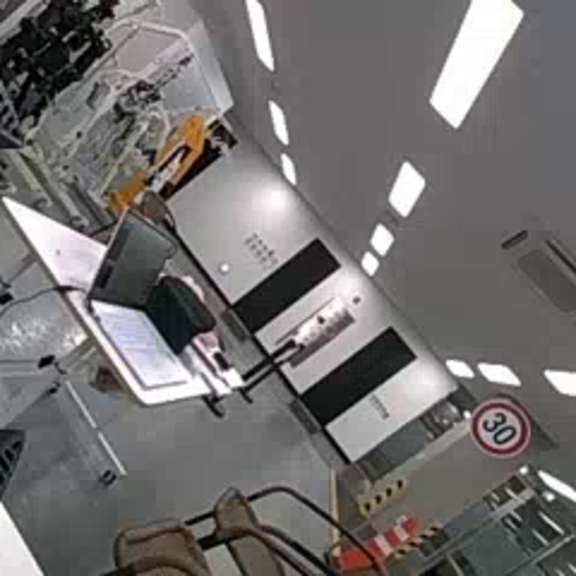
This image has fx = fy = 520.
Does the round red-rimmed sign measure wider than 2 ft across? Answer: nope
